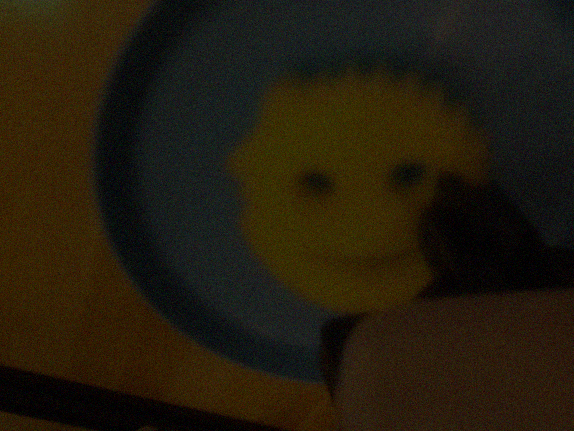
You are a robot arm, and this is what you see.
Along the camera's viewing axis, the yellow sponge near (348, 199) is 157 mm out.
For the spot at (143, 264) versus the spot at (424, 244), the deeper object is the spot at (143, 264).
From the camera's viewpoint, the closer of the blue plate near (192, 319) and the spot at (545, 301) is the spot at (545, 301).
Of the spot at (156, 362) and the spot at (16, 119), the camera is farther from the spot at (156, 362).
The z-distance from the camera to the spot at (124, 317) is 267 mm.
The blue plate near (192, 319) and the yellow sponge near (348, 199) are 134 mm apart.
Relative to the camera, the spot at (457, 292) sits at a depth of 103 mm.
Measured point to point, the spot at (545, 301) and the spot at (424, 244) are 68 mm apart.
